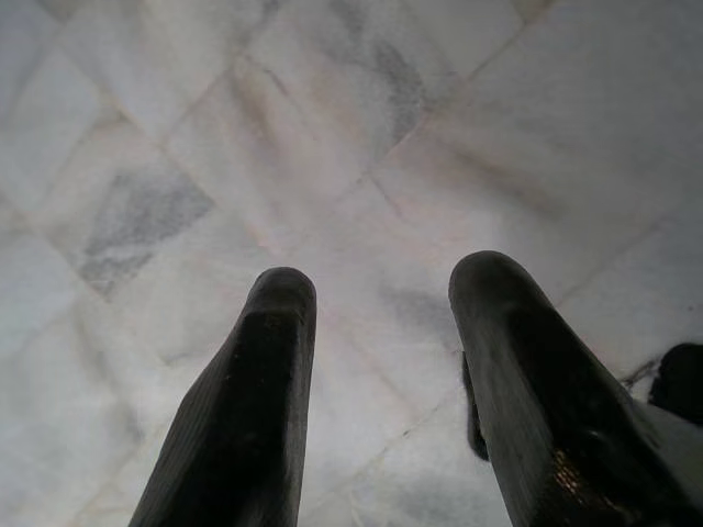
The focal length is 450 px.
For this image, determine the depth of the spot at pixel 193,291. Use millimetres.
713 mm or so.
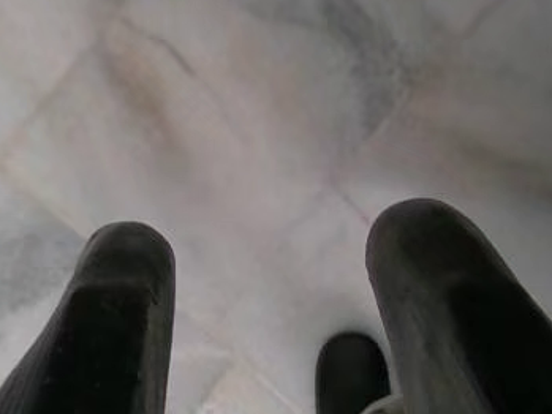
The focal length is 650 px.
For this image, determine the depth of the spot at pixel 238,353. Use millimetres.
639 mm or so.
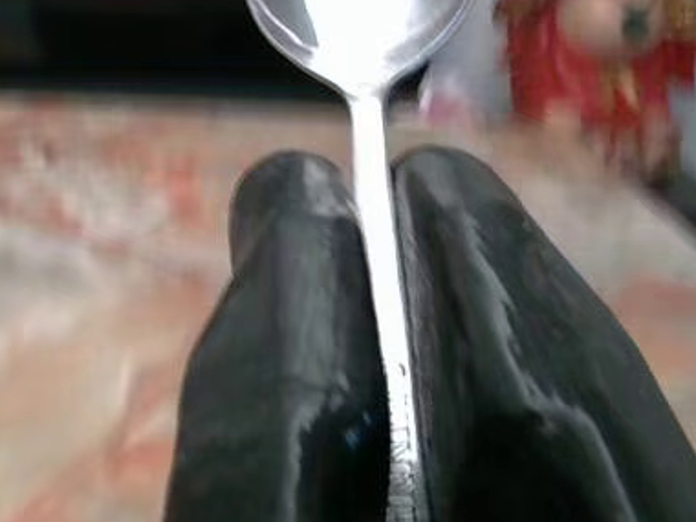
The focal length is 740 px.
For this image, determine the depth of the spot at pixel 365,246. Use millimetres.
83 mm or so.
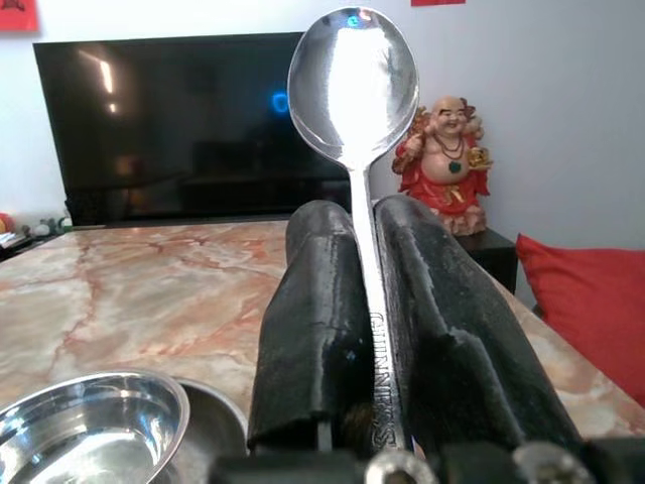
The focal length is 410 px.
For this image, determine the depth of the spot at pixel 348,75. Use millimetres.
117 mm or so.
